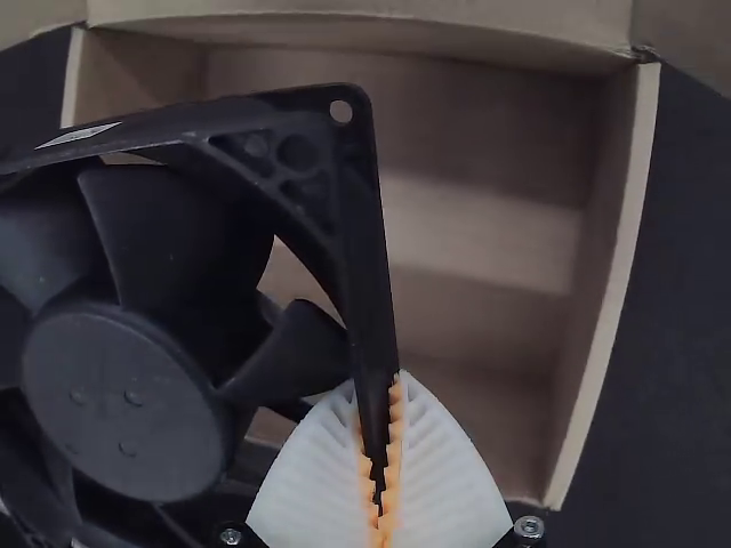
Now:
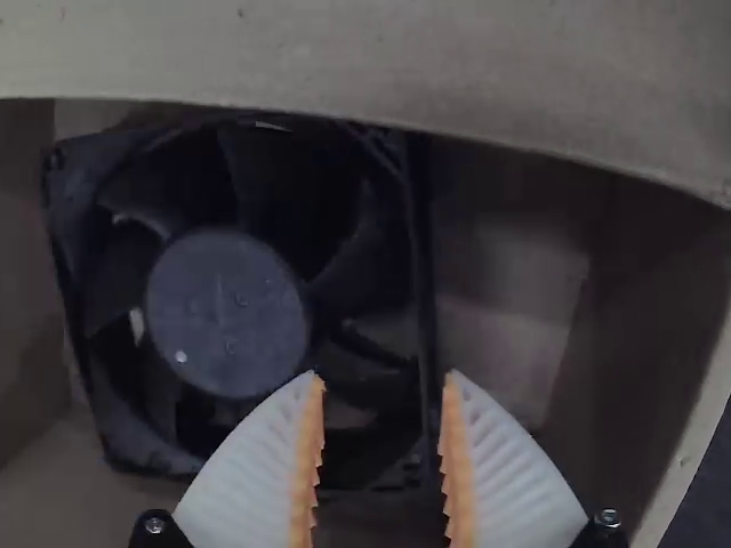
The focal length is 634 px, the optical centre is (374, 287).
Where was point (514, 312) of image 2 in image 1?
[540, 210]
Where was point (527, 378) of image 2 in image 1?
[551, 260]
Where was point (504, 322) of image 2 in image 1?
[533, 217]
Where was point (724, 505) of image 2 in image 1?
[716, 379]
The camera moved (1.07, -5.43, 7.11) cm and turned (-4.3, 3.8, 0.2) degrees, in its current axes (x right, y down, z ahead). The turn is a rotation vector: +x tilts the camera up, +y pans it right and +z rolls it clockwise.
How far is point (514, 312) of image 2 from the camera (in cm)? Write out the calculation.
In image 1: (540, 210)
Lens distortion: small
Without the rotation = (540, 210) rotated by (4.3, -3.8, -0.2) degrees = (497, 162)
Parallax in y = 162 − 312 = -150 px
Pixels from centre = 162 − 287 = -125 px
Depth = (focal length × move down − pixels from centre × move ahead) ÷ parallax = (634 × (-5.43) − (-125) × 7.11) ÷ (-150) = (-3442.62 − (-888.75)) ÷ (-150) = -2553.87 ÷ (-150) = 17.0 cm
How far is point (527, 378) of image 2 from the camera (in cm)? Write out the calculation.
In image 1: (551, 260)
Lens distortion: small
Without the rotation = (551, 260) rotated by (4.3, -3.8, -0.2) degrees = (507, 212)
Parallax in y = 212 − 378 = -166 px
Pixels from centre = 212 − 287 = -75 px
Depth = (focal length × move down − pixels from centre × move ahead) ÷ parallax = (634 × (-5.43) − (-75) × 7.11) ÷ (-166) = (-3442.62 − (-533.25)) ÷ (-166) = -2909.37 ÷ (-166) = 17.5 cm
